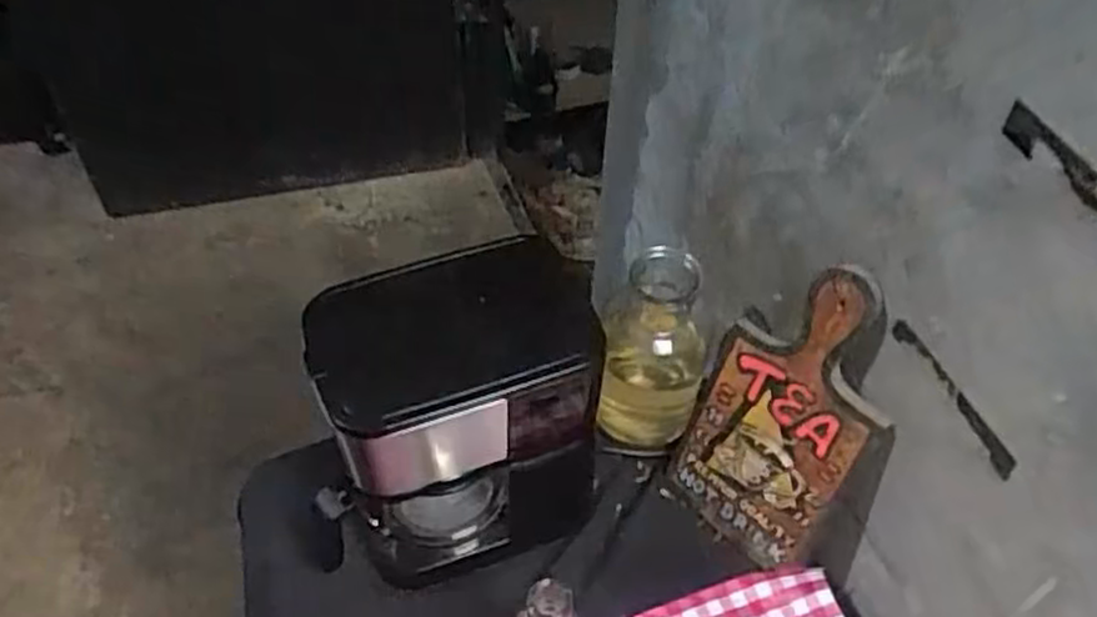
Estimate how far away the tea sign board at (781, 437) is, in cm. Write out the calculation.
Edges: (865, 270), (747, 556)
Actual span ≈ 25.1 cm
Apparent span = √((865 − 747)² + (556 − 270)²) = 309 px
Focal length ≈ 890 px
Depth = focal length × actual span / apparent span = 890 × 25.1 / 309 = 72.3 cm
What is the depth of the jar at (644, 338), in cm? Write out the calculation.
Edges: (664, 245), (644, 455)
Actual span ≈ 19.4 cm
Apparent span = √((664 − 644)² + (455 − 245)²) = 211 px
Depth = focal length × actual span / apparent span = 890 × 19.4 / 211 = 81.8 cm
